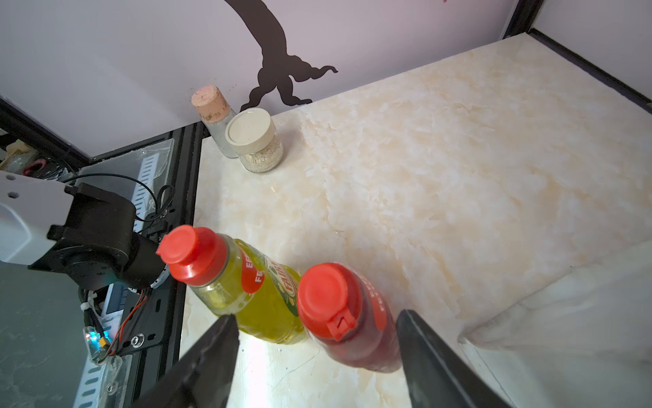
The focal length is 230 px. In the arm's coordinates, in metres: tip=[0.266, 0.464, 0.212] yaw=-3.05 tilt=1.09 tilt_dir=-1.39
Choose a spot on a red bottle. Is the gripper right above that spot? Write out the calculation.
Red bottle: at (352, 318)
Where the gripper would land: (319, 326)
Gap right in the image: about 0.014 m
Gap up in the image: about 0.002 m
Image right, in the arm's axes = (cos(yaw), sin(yaw)) = (cos(-3.05), sin(-3.05)) = (-0.996, -0.091)
Image up, in the arm's axes = (-sin(yaw), cos(yaw)) = (0.091, -0.996)
Move = gap right * image right + gap up * image up = 0.014 * (-0.996, -0.091) + 0.002 * (0.091, -0.996) = (-0.014, -0.003) m
Target = tip + move = (0.266, 0.464) + (-0.014, -0.003) = (0.252, 0.461) m
Distance to move = sqrt((-0.014)^2 + (-0.003)^2) = 0.014 m
Lined up (within 0.02 m)? 0.014 < 0.02, so yes
